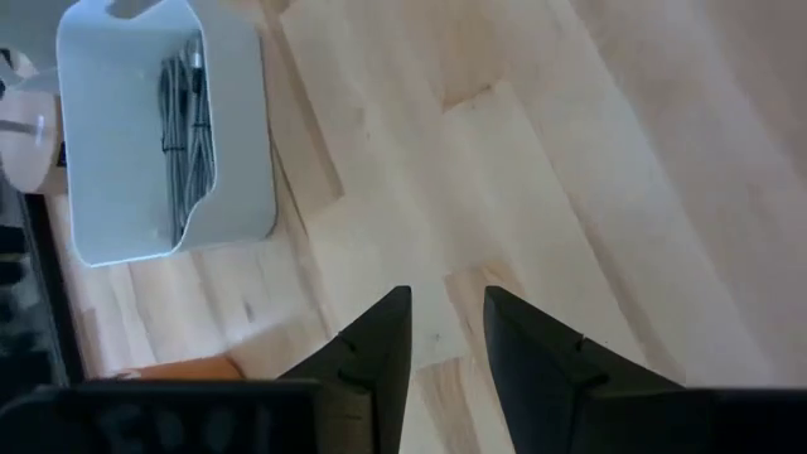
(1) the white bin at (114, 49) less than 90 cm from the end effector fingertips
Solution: yes
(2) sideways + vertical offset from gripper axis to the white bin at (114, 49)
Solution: 25.4 cm to the left, then 8.2 cm up
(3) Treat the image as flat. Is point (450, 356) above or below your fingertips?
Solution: below
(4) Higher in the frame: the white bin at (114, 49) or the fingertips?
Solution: the white bin at (114, 49)
